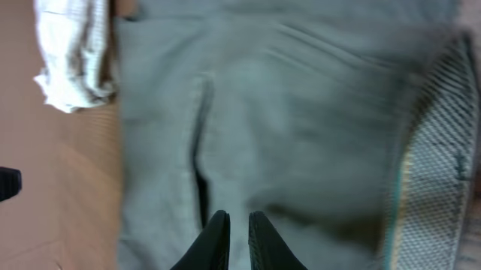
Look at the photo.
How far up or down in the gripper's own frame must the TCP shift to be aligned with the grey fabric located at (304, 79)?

up: 4.3 centimeters

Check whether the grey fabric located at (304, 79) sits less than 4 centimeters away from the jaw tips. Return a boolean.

false

